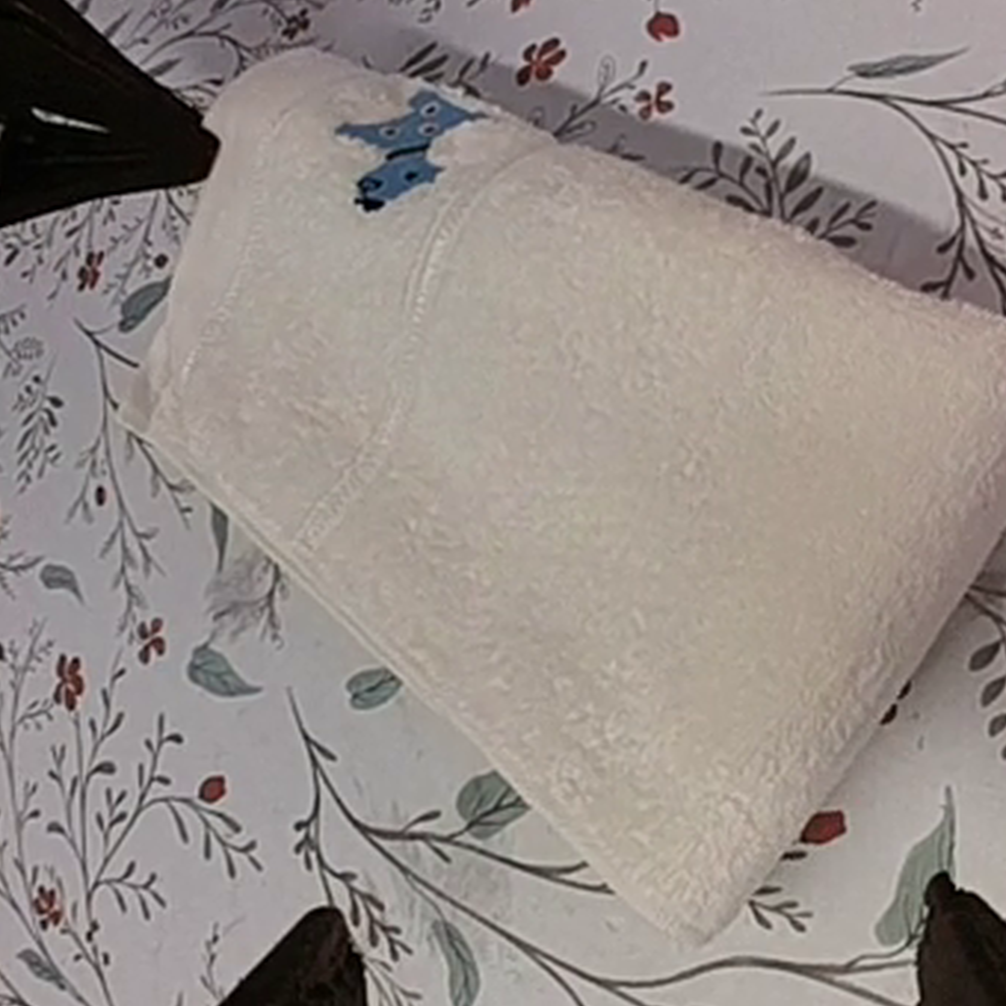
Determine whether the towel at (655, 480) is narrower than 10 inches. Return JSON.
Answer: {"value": true}
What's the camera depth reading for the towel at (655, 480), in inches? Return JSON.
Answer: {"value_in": 7.9}
